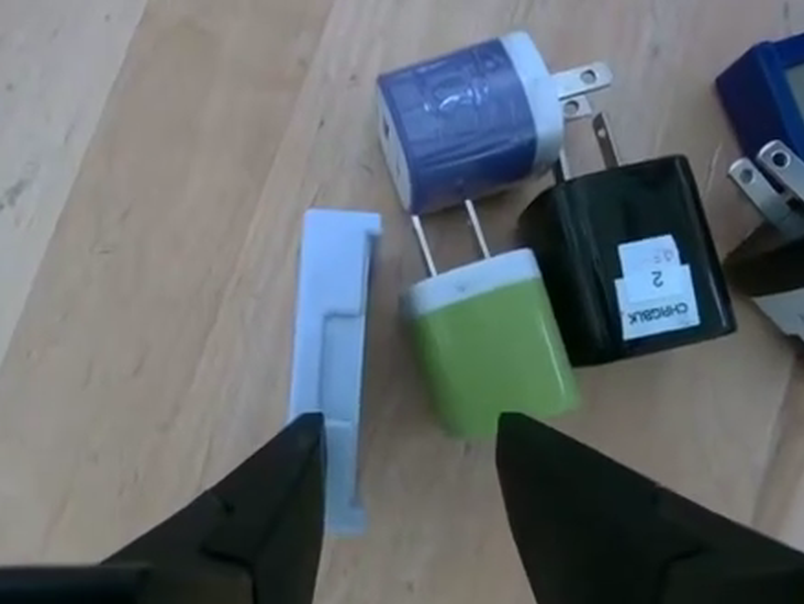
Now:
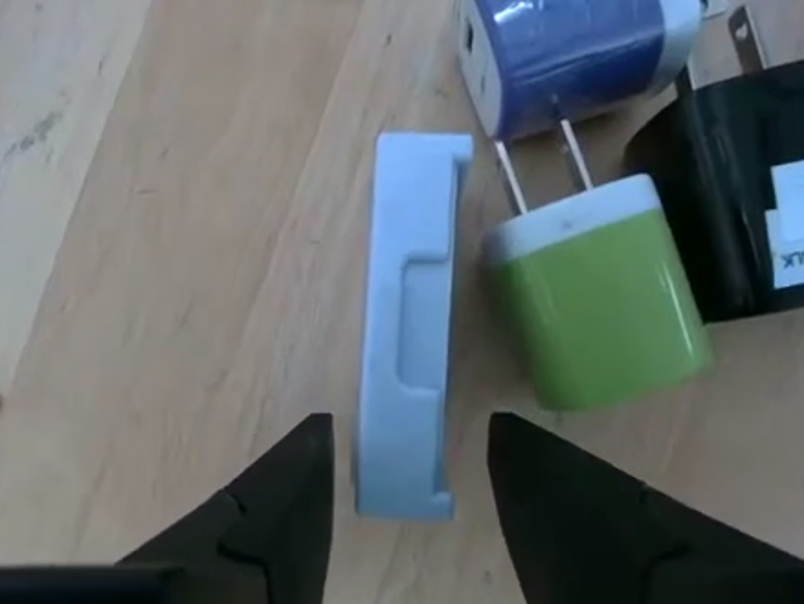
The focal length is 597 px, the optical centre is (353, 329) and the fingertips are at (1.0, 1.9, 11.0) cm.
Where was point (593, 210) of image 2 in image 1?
[485, 276]
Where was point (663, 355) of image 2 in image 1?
[541, 393]
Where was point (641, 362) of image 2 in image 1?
[524, 400]
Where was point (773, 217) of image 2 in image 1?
[621, 284]
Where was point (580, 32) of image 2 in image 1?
[471, 132]
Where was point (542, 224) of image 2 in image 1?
[443, 287]
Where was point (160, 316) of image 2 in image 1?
[117, 363]
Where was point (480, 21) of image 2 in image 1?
[391, 119]
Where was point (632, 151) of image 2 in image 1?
[521, 224]
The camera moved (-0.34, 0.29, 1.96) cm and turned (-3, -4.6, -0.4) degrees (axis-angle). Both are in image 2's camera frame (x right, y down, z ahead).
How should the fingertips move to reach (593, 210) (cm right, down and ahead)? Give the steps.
In image 1: (485, 276)
Lens distortion: small
Without the rotation = (485, 276) rotated by (3, 4.6, 0.4) degrees = (538, 244)
Disparity in x = 538 - 593 = -55 px
Pixels from centre = 538 - 353 = 185 px
Depth = (focal length · move right - pixels from centre · move ahead) / disparity = (597 · (-0.34) - 185 · 1.96) / (-55) = (-202.98 - 362.6) / (-55) = -565.58 / (-55) = 10.3 cm
Right of the camera = (x - centre x) · depth / focal length = (593 - 353) · 10.3 / 597 = 4.1 cm
Down from the camera = (y - centre y) · depth / focal length = (210 - 329) · 10.3 / 597 = -2.1 cm
Offset = (right, down, depth) - fingertips = (4.1, -2.1, 10.3) - (1.0, 1.9, 11.0) = (3.1, -4.0, -0.7) cm
Between the fingers? no
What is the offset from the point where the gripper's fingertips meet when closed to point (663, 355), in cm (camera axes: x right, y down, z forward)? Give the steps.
In image 1: (541, 393)
Lens distortion: small
Without the rotation = (541, 393) rotated by (3, 4.6, 0.4) degrees = (594, 364)
Disparity in x = 594 - 663 = -69 px
Pixels from centre = 594 - 353 = 241 px
Depth = (focal length · move right - pixels from centre · move ahead) / disparity = (597 · (-0.34) - 241 · 1.96) / (-69) = (-202.98 - 472.36) / (-69) = -675.34 / (-69) = 9.8 cm
Right of the camera = (x - centre x) · depth / focal length = (663 - 353) · 9.8 / 597 = 5.1 cm
Down from the camera = (y - centre y) · depth / focal length = (355 - 329) · 9.8 / 597 = 0.4 cm
Offset = (right, down, depth) - fingertips = (5.1, 0.4, 9.8) - (1.0, 1.9, 11.0) = (4.1, -1.5, -1.2) cm
Between the fingers? maybe
